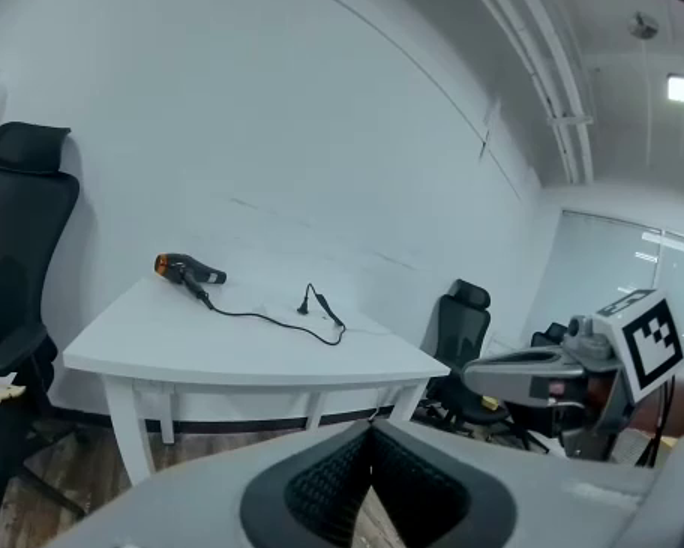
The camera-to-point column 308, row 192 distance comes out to 946 millimeters.
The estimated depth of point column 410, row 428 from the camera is 82 millimeters.
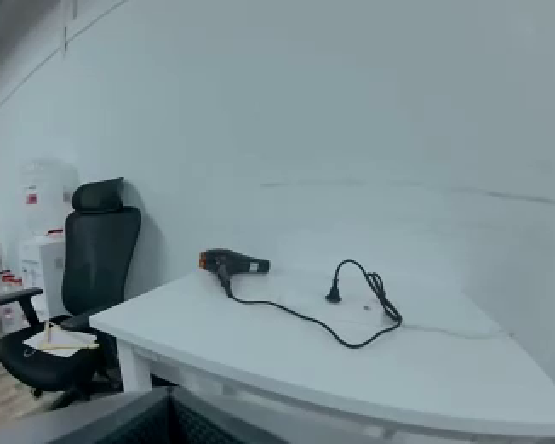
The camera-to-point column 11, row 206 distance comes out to 1459 millimeters.
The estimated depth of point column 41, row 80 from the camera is 1264 millimeters.
